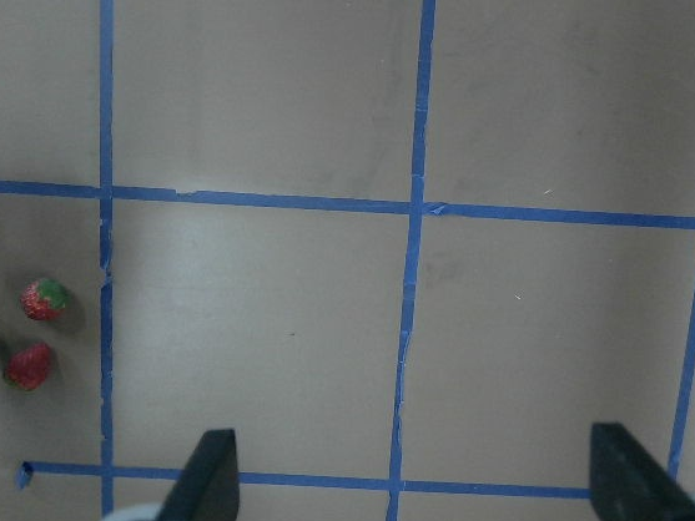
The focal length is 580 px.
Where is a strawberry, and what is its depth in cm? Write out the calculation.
Pixel: (44, 301)
Endpoints: (29, 285), (58, 314)
Apparent size = sqrt((58 - 29)^2 + (314 - 285)^2) = 41 px
Physical size ≈ 3.1 cm
Distance from the camera = focal length * physical size / apparent size = 580 * 3.1 / 41 = 43.9 cm
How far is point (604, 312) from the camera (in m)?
0.47
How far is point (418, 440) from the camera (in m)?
0.49
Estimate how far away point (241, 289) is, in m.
0.47
